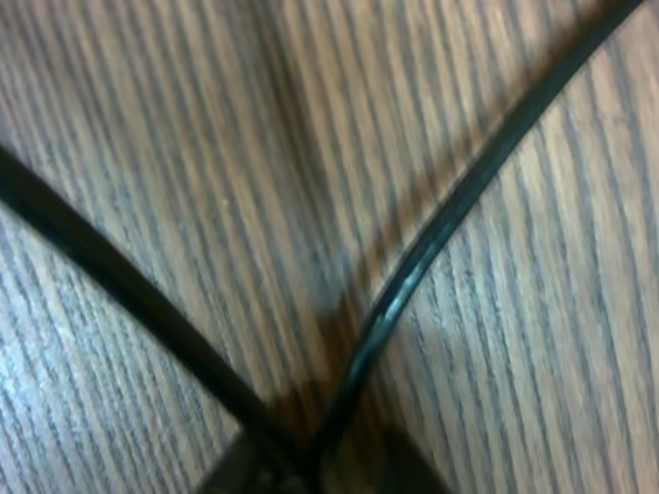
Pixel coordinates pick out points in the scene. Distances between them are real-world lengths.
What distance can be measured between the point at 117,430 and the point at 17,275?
1.29 inches

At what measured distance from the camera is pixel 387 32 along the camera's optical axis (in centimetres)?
9.4

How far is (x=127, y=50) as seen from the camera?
0.09 meters

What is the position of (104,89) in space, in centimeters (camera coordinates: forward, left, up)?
(9.1, 3.8, 2.7)

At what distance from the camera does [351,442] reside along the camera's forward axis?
0.10 m

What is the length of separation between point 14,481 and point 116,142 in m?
0.06

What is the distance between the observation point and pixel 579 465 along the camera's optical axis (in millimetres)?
105

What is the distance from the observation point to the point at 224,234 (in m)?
0.10

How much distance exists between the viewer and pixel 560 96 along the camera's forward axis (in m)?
0.10

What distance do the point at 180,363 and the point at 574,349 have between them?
0.242ft

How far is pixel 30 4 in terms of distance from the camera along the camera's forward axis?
0.293 feet

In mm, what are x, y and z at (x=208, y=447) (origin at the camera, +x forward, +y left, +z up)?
(99, 22, -37)

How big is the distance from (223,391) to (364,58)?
0.207 feet

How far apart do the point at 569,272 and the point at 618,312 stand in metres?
0.01

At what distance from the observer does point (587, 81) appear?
97mm

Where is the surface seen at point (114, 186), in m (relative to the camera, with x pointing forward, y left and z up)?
(0.093, 0.037, 0.010)

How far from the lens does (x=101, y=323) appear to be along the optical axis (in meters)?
0.10

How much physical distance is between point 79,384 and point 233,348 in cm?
2.8
